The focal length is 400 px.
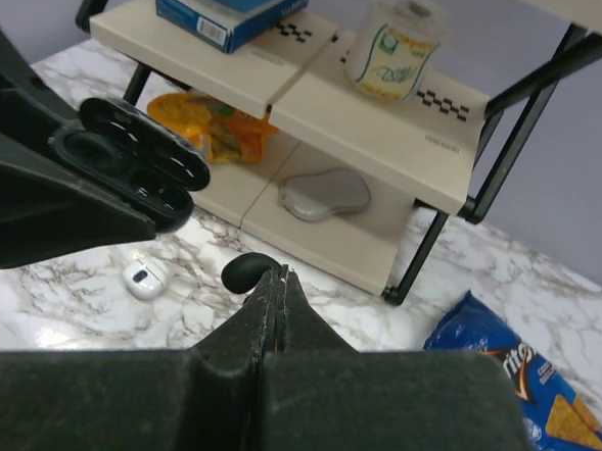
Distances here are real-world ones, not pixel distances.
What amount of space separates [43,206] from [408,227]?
1.961 feet

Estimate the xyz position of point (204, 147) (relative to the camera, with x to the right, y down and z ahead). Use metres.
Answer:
(-0.142, -0.116, 0.593)

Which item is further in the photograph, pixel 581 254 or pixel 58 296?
pixel 581 254

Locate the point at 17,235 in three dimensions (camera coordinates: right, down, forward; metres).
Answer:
(-0.131, 0.005, 0.183)

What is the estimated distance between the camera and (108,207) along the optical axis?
0.566 ft

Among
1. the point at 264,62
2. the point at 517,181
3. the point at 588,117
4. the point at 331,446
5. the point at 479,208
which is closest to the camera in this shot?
the point at 331,446

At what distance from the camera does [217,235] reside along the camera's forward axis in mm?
596

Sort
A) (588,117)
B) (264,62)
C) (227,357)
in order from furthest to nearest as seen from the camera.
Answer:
(588,117) → (264,62) → (227,357)

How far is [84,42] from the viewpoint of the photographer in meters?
0.79

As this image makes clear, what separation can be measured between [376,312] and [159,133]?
47.0 cm

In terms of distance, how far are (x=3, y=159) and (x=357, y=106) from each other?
39.0cm

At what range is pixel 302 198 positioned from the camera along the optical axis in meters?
0.62

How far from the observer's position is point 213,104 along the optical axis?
61.4 cm

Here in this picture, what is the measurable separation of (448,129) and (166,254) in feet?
1.34

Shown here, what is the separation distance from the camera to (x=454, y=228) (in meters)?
0.73

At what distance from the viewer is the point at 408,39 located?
43.8 cm

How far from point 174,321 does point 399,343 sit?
30.6 centimetres

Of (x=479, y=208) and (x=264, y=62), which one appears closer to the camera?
(x=479, y=208)

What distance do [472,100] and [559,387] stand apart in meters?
0.41

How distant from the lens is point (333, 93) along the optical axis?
1.586ft

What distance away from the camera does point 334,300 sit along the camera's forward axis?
57.9 centimetres

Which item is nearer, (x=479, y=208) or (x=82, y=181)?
(x=82, y=181)

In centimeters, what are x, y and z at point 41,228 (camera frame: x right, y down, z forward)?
(-11.9, 0.1, 18.2)
